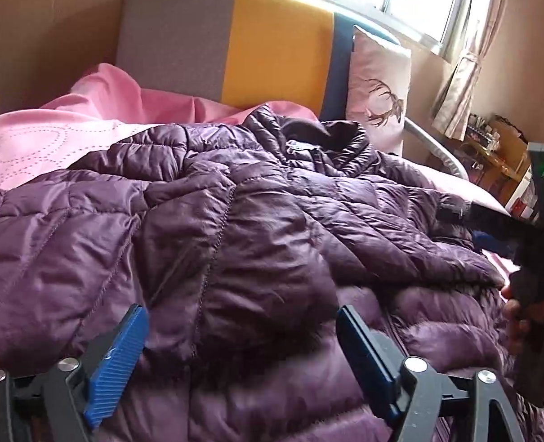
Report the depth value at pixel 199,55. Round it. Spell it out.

thirty inches

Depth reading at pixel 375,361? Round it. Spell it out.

three inches

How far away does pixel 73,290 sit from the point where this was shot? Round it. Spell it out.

four inches

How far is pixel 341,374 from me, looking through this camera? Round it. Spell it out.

five inches

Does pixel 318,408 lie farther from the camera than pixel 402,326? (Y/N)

N

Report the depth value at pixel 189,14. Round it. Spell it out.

twenty-seven inches

